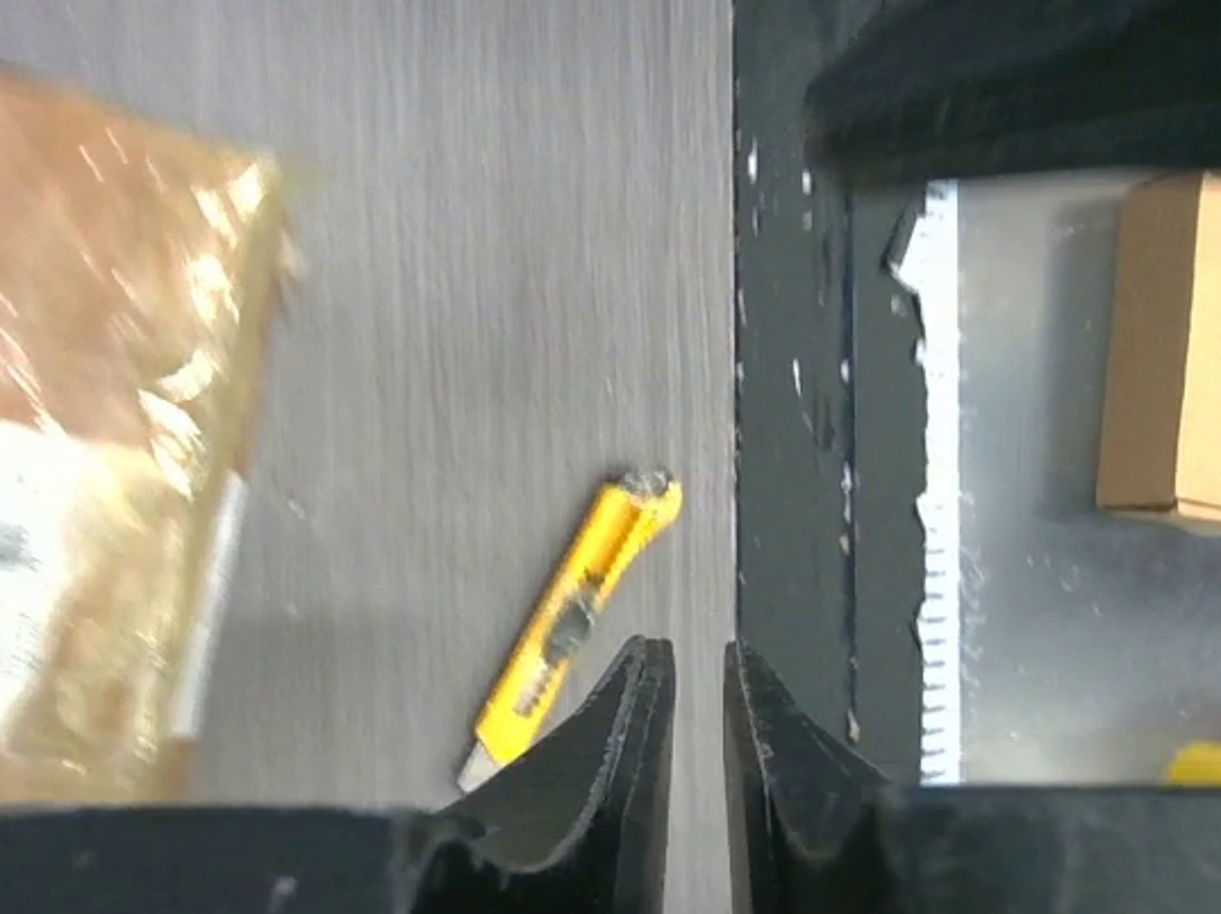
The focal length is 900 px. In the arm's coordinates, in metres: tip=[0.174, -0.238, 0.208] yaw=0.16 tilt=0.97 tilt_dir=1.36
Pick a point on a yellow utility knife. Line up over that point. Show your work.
Yellow utility knife: pixel (637, 505)
Where the gripper would land: (444, 601)
Gap right in the image ≈ 0.074 m
Gap up in the image ≈ 0.037 m
Image right, in the arm's axes = (cos(yaw), sin(yaw)) = (cos(0.16), sin(0.16)) = (0.987, 0.159)
Image up, in the arm's axes = (-sin(yaw), cos(yaw)) = (-0.159, 0.987)
Move = gap right * image right + gap up * image up = 0.074 * (0.987, 0.159) + 0.037 * (-0.159, 0.987) = (0.067, 0.048) m
New position = tip + move = (0.174, -0.238) + (0.067, 0.048) = (0.241, -0.190) m
Length of the move = sqrt(0.067^2 + 0.048^2) = 0.082 m
Already lined up (within 0.02 m)? 0.082 >= 0.02, so no
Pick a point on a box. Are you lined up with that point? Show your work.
Box: pixel (1215, 244)
Where the gripper would land: (444, 601)
Gap right in the image ≈ 0.381 m
Gap up in the image ≈ 0.179 m
Image right, in the arm's axes = (cos(yaw), sin(yaw)) = (cos(0.16), sin(0.16)) = (0.987, 0.159)
Image up, in the arm's axes = (-sin(yaw), cos(yaw)) = (-0.159, 0.987)
Move = gap right * image right + gap up * image up = 0.381 * (0.987, 0.159) + 0.179 * (-0.159, 0.987) = (0.348, 0.237) m
New position = tip + move = (0.174, -0.238) + (0.348, 0.237) = (0.522, -0.001) m
Length of the move = sqrt(0.348^2 + 0.237^2) = 0.421 m
Lined up (within 0.02 m)? 0.421 >= 0.02, so no
